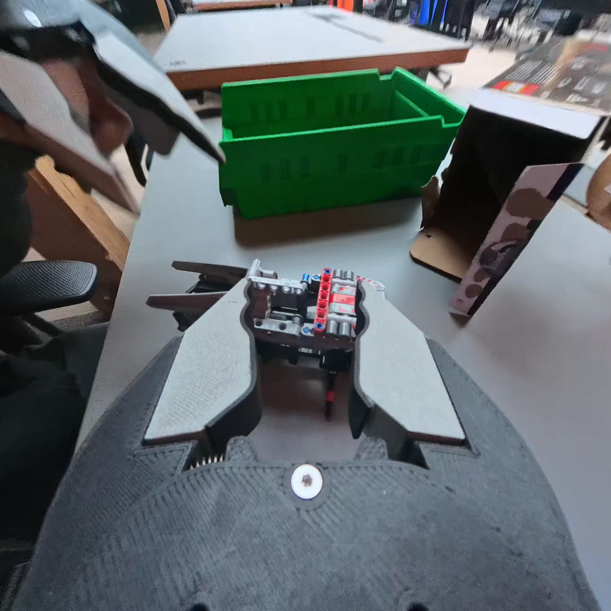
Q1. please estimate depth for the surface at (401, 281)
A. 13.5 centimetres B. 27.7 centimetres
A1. B. 27.7 centimetres

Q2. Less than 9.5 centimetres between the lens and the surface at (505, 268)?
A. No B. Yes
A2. A. No

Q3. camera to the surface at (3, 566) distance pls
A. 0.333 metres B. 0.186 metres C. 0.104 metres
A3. B. 0.186 metres

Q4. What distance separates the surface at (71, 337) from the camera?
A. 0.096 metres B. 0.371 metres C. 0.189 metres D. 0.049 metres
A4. B. 0.371 metres

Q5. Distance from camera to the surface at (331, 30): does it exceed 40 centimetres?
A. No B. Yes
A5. B. Yes

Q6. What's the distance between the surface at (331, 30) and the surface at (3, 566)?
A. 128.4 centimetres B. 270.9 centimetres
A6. A. 128.4 centimetres

